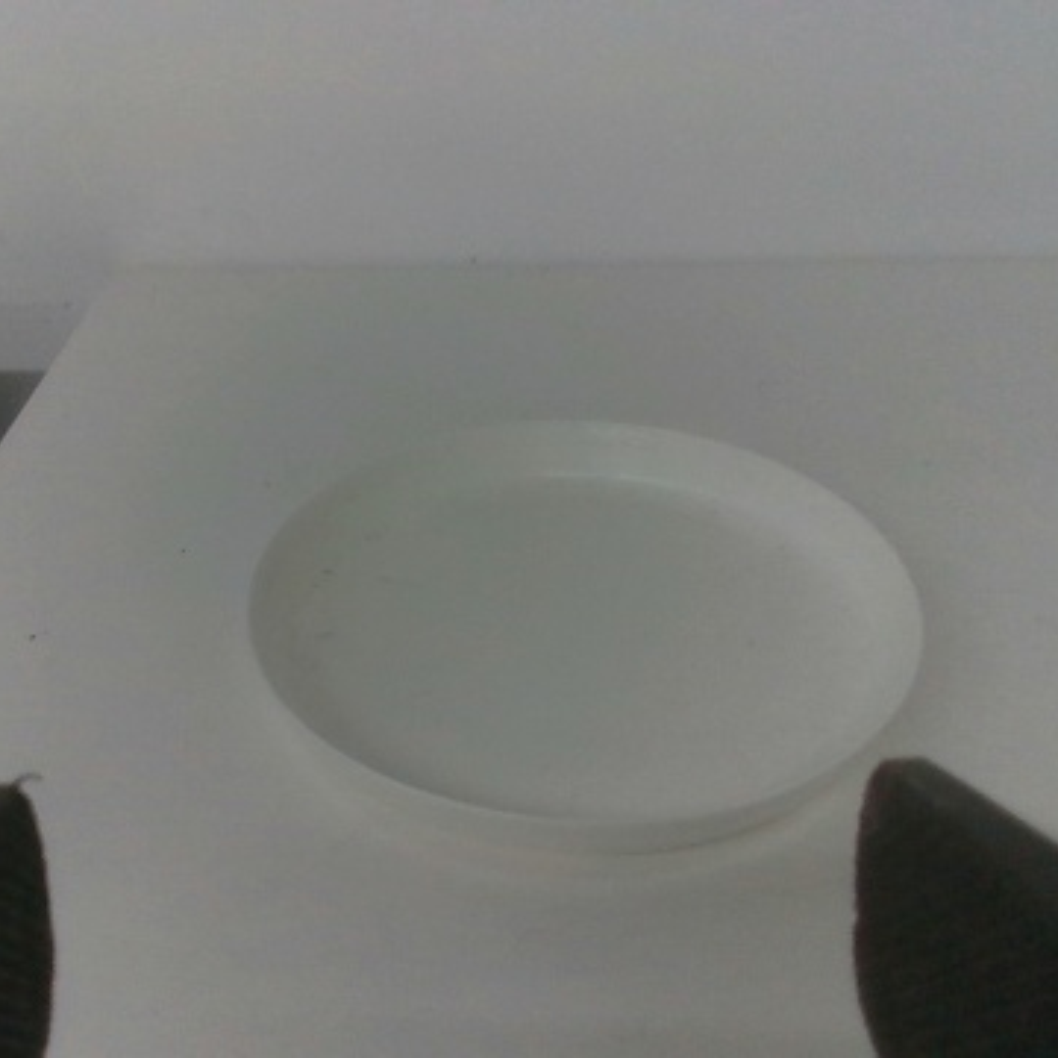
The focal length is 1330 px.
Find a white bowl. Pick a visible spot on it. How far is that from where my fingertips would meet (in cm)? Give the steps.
Where the fingertips would meet: at (451, 876), depth: about 11.9 cm
White bowl: at (586, 636), depth: about 38.3 cm
Forward = object depth - fingertip depth = 38.3 - 11.9 = 26.4 cm
Right of the fingertips: about 4.8 cm
Down from the fingertips: about 0.0 cm
Distance = sqrt(forward^2 + right^2 + down^2) = sqrt(26.4^2 + 4.8^2 + 0.0^2) = 26.8 cm
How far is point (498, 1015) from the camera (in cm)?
28.1
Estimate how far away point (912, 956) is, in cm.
10.7
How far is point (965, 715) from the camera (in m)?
0.350
